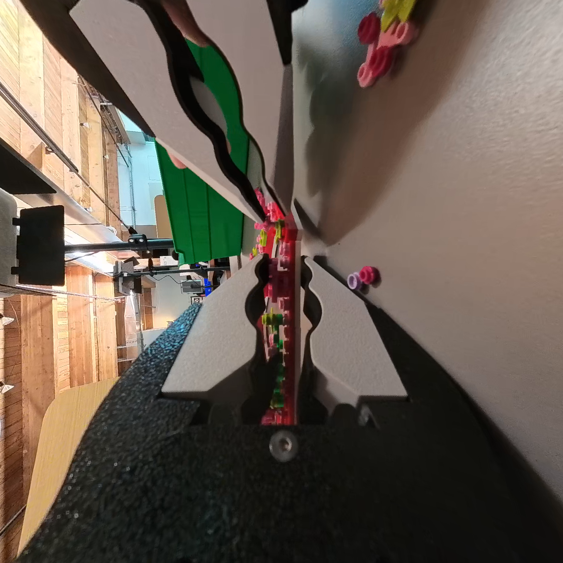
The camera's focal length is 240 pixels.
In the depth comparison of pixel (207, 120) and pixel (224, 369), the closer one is pixel (224, 369).
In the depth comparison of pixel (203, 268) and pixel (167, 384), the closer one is pixel (167, 384).
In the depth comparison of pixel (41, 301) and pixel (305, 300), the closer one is pixel (305, 300).
